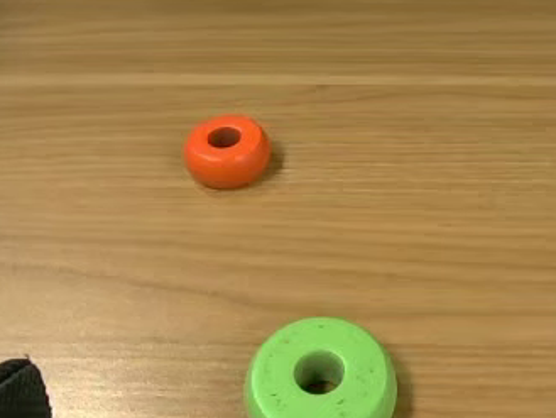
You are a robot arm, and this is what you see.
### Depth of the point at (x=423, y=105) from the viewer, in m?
approx. 0.376m

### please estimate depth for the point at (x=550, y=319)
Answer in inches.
approx. 10.3in

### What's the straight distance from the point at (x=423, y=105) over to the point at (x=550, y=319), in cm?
approx. 15.9cm

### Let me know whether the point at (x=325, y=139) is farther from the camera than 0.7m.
no

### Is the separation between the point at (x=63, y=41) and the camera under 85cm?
yes

